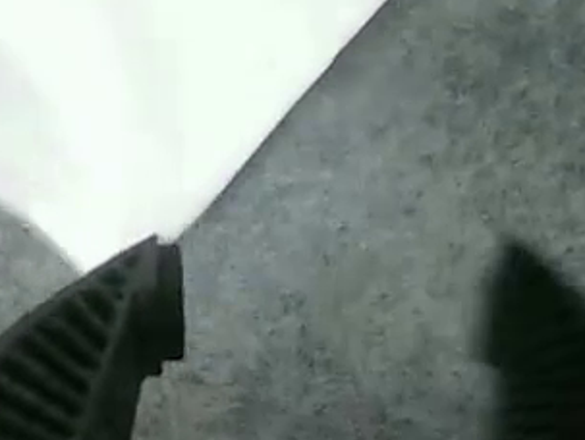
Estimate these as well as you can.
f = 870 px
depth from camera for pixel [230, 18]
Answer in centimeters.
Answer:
15.7 cm
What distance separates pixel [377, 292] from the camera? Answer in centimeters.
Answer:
18.9 cm
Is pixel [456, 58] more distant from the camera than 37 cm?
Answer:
no
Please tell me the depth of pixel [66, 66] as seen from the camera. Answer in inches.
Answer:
6.3 in
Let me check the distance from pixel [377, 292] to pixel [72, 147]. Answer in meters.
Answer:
0.071 m
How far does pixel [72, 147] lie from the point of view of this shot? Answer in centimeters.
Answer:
16.9 cm
